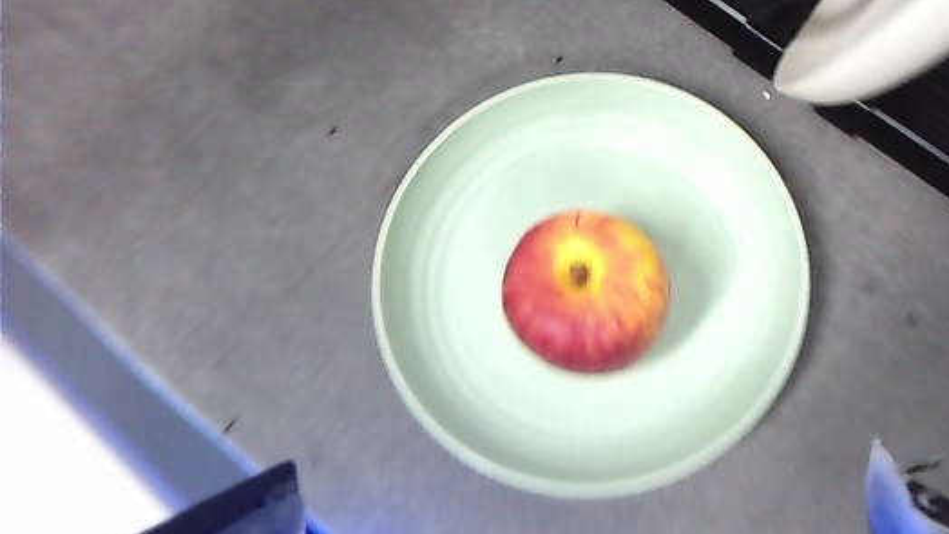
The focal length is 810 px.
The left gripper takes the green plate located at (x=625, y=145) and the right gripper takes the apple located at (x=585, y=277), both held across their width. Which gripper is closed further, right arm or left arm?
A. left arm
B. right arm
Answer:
B
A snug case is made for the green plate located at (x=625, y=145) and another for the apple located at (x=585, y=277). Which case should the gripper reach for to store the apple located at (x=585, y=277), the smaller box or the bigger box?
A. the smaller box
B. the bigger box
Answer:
A
